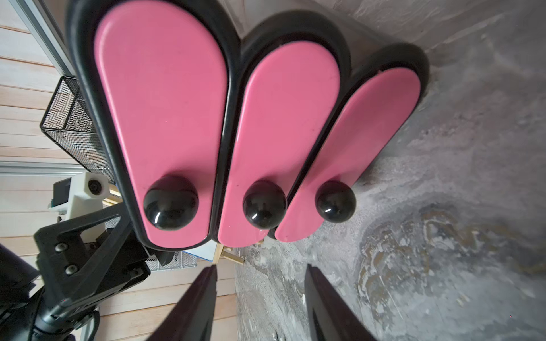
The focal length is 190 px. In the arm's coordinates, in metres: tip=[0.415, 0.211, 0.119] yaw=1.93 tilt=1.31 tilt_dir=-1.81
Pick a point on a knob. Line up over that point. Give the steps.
Knob: at (171, 200)
Where the gripper would land: (418, 256)
Gap right in the image ≈ -0.018 m
Gap up in the image ≈ 0.035 m
Image right, in the arm's axes = (cos(yaw), sin(yaw)) = (cos(1.93), sin(1.93)) = (-0.352, 0.936)
Image up, in the arm's axes = (-sin(yaw), cos(yaw)) = (-0.936, -0.352)
Move = gap right * image right + gap up * image up = -0.018 * (-0.352, 0.936) + 0.035 * (-0.936, -0.352) = (-0.026, -0.029) m
Target = tip + move = (0.415, 0.211) + (-0.026, -0.029) = (0.389, 0.182) m
Length of the move = sqrt((-0.026)^2 + (-0.029)^2) = 0.039 m
Already lined up (within 0.02 m)? 0.039 >= 0.02, so no
